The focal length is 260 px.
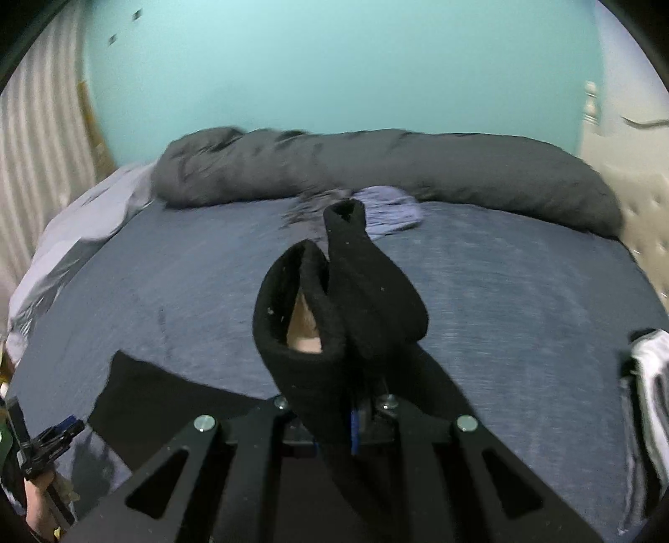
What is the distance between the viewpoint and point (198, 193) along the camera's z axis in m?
0.734

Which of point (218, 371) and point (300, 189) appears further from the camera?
point (300, 189)

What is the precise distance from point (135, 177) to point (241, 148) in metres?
0.684

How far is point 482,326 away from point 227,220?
69.0 centimetres

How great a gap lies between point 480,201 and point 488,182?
6.0 cm

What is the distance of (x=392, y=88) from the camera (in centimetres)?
72.0

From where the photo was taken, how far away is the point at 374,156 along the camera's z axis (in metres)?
0.654

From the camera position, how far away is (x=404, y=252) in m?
0.528

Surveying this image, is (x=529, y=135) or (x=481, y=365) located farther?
(x=529, y=135)

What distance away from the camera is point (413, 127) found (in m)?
0.806

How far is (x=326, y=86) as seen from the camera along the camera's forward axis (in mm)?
763

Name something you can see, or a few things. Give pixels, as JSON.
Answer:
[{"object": "cream headboard", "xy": [636, 201]}, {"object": "black garment", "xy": [347, 301]}]

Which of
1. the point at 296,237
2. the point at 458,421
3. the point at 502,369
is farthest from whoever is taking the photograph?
the point at 296,237

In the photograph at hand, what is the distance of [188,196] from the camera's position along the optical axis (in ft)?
2.444

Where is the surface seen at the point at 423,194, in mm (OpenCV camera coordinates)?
(245, -251, 635)

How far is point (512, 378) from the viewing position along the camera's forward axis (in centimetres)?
29.9

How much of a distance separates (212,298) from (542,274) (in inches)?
28.11

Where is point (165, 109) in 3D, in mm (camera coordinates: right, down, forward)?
(-878, -929, 879)
